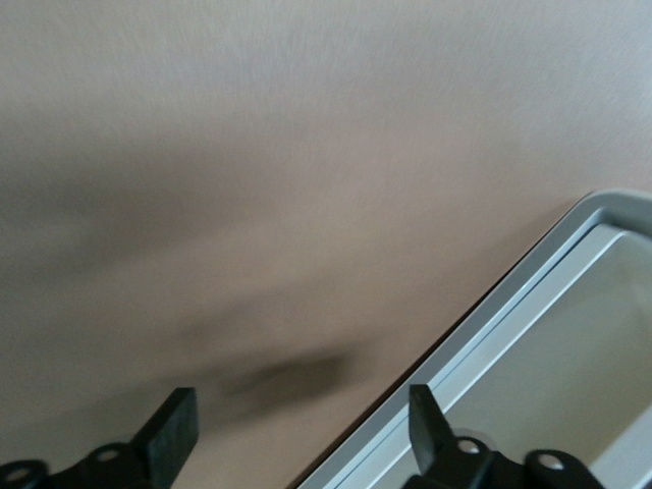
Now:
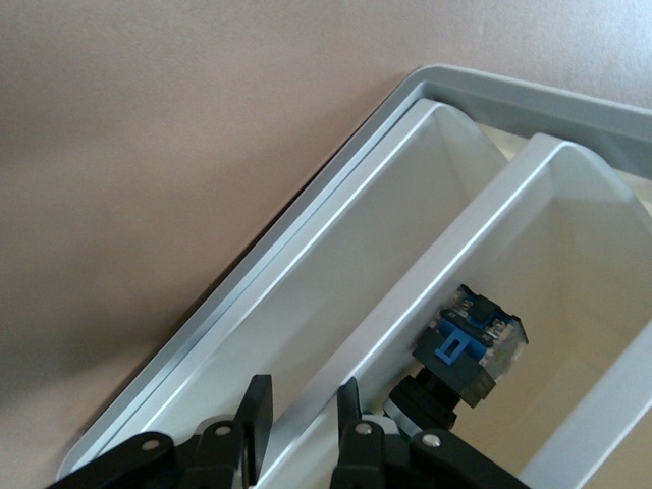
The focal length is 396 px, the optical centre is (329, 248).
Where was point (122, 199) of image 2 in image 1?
[302, 329]
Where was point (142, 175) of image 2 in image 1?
[322, 308]
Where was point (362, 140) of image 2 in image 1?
[531, 268]
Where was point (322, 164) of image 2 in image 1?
[486, 291]
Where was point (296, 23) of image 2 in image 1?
[474, 166]
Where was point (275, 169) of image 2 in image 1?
[440, 297]
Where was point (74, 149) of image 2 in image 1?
[273, 287]
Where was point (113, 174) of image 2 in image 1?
[299, 308]
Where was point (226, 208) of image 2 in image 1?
[390, 335]
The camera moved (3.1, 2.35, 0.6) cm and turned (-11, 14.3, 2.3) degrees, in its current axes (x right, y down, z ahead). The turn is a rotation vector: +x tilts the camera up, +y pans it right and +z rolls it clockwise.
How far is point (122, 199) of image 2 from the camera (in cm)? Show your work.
Same point in image 1: (302, 329)
Lens distortion: small
Corrected for the turn = (302, 329) rotated by (11, -14.3, -2.3) degrees = (202, 257)
Shift in x = 202 - 122 = 80 px
Pixels from centre = 202 - 329 = -127 px
Depth = (focal length · move right - pixels from centre · move ahead) / shift = (396 · 3.1 - (-127) · 0.6) / 80 = (1227.6 - (-76.2)) / 80 = 1303.8 / 80 = 16.3 cm
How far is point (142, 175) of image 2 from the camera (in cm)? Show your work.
Same point in image 1: (322, 308)
Lens distortion: small
Corrected for the turn = (322, 308) rotated by (11, -14.3, -2.3) degrees = (222, 234)
Shift in x = 222 - 142 = 80 px
Pixels from centre = 222 - 329 = -107 px
Depth = (focal length · move right - pixels from centre · move ahead) / shift = (396 · 3.1 - (-107) · 0.6) / 80 = (1227.6 - (-64.2)) / 80 = 1291.8 / 80 = 16.1 cm
